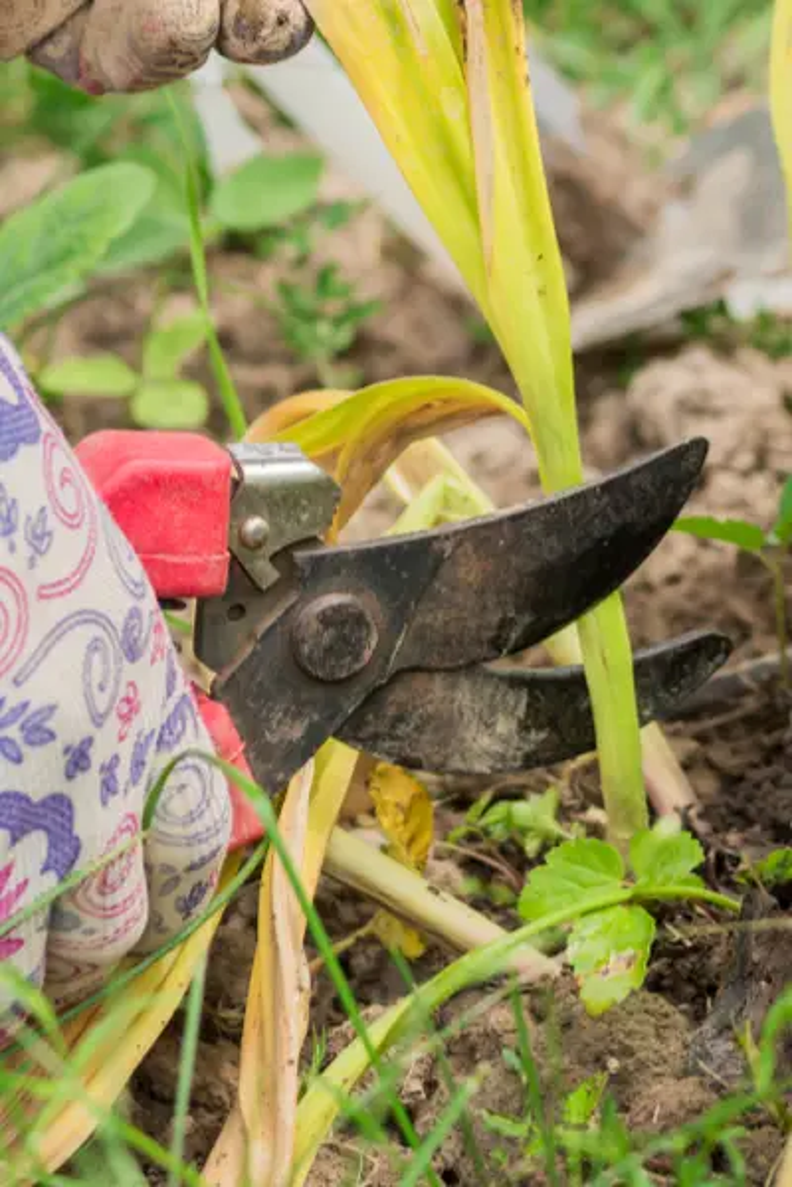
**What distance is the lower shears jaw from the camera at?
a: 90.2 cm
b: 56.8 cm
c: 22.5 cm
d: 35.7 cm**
b

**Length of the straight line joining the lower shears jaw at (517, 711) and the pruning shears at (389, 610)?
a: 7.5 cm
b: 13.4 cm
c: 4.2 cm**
c

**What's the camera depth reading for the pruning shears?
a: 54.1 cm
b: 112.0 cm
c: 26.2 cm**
a

